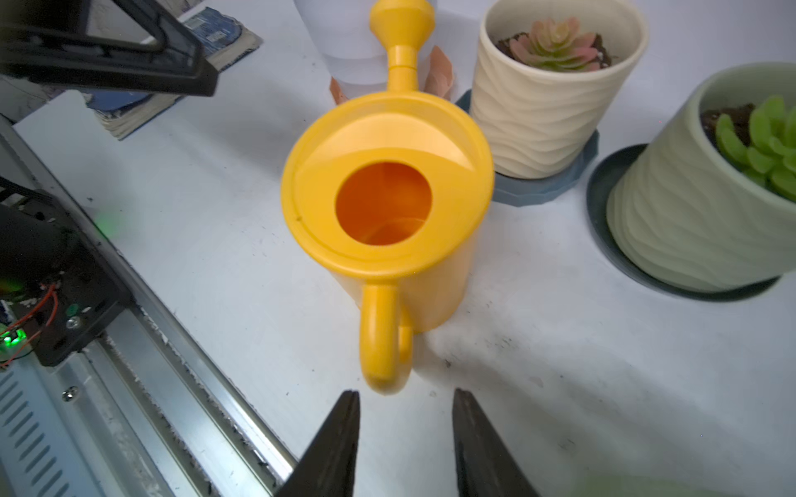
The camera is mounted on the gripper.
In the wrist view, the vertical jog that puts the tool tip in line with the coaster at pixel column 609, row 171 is 3.5 cm up.
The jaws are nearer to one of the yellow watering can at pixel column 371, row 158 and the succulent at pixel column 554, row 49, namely the yellow watering can.
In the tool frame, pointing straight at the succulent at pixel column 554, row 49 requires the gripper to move up.
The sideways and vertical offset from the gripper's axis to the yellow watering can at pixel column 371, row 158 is 1.4 cm to the left and 6.5 cm up.
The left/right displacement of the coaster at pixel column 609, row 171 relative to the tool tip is 17.6 cm to the right.
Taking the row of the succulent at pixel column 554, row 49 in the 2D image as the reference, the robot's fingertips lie below it.
